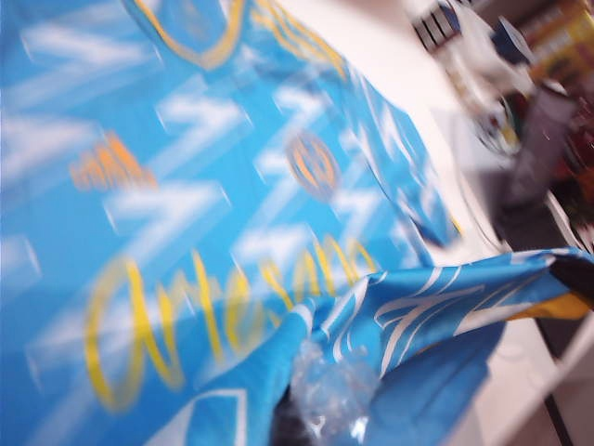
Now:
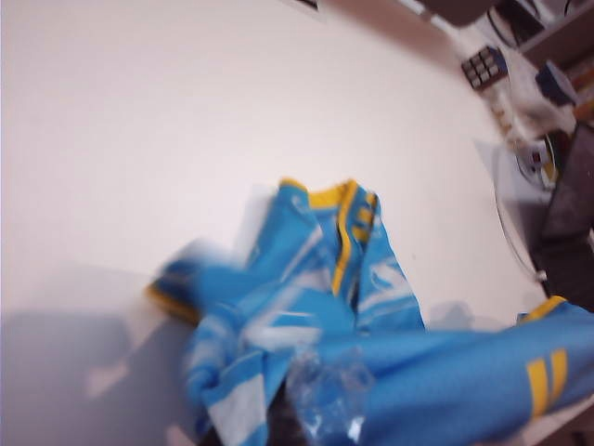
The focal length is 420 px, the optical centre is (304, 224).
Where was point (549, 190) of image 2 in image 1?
[509, 156]
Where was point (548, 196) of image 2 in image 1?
[509, 162]
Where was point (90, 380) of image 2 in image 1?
out of view
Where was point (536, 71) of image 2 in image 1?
[490, 29]
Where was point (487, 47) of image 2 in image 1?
[440, 6]
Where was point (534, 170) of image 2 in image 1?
[492, 135]
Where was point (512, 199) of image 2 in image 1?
[472, 169]
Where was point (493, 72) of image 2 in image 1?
[446, 32]
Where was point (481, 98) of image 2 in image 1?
[435, 61]
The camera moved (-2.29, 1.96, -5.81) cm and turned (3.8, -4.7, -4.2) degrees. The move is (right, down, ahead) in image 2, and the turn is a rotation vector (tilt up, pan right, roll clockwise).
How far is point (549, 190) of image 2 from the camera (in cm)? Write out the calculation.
In image 1: (509, 156)
Lens distortion: small
With the camera's turn undone = (509, 156) rotated by (-3.8, 4.7, 4.2) degrees = (555, 199)
Shift in y = 199 - 190 = 9 px, too small to triangulate
Depth by eye ~ 89.3 cm
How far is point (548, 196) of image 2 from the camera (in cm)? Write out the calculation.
In image 1: (509, 162)
Lens distortion: small
With the camera's turn undone = (509, 162) rotated by (-3.8, 4.7, 4.2) degrees = (555, 205)
Shift in y = 205 - 196 = 9 px, too small to triangulate
Depth by eye ~ 89.5 cm
